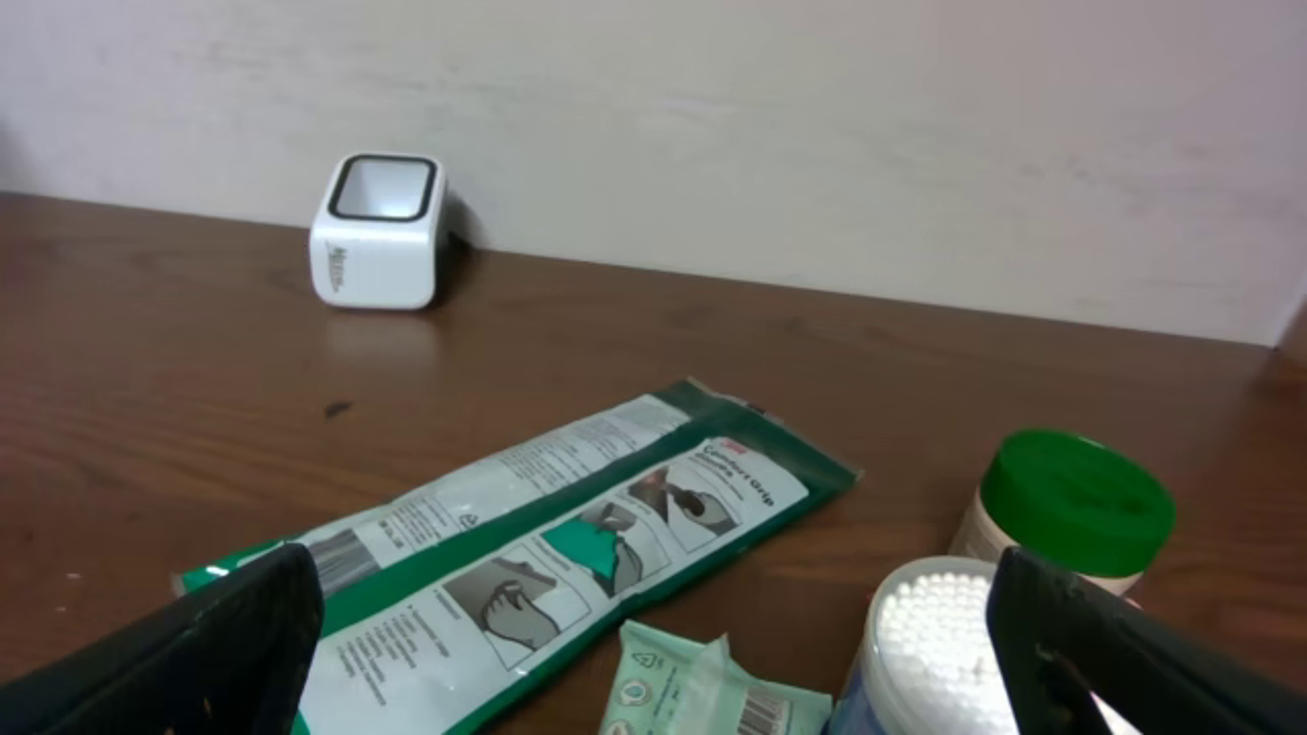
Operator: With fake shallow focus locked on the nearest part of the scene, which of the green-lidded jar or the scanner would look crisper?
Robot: the green-lidded jar
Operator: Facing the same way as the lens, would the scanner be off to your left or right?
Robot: left
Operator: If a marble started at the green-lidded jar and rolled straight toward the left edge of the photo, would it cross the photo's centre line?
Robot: yes
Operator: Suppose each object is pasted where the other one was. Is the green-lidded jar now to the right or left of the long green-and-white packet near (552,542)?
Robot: left
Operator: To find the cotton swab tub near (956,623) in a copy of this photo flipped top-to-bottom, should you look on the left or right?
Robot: right
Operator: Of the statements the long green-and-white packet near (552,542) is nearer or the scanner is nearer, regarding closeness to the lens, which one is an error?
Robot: the scanner is nearer
